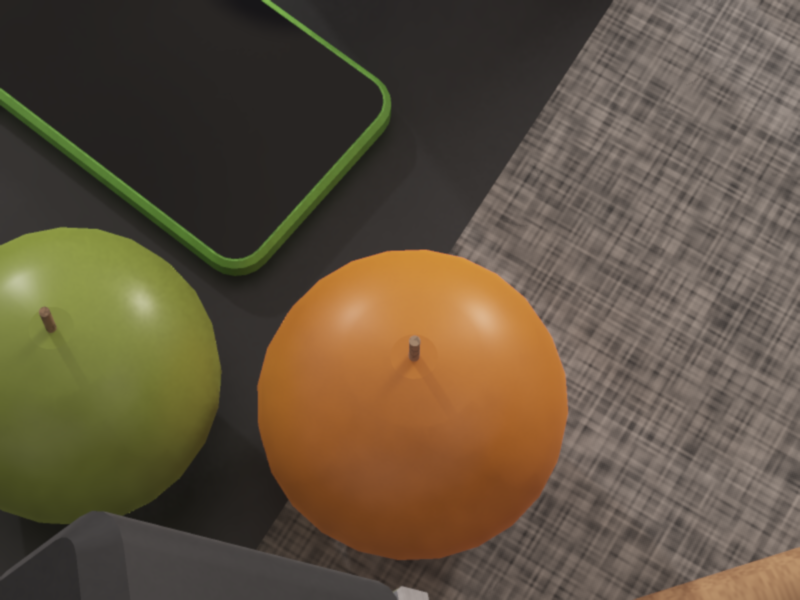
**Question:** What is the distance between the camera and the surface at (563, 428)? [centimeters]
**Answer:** 49

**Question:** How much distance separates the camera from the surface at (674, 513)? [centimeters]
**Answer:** 52

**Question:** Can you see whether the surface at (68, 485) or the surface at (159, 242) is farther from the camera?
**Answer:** surface at (159, 242)

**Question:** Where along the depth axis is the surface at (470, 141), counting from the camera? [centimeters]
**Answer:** 56

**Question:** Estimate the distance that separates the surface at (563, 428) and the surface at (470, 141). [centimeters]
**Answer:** 11

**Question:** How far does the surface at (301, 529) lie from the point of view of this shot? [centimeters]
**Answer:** 52

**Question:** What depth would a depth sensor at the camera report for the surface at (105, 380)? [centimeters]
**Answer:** 47

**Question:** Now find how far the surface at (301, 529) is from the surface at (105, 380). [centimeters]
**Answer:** 8

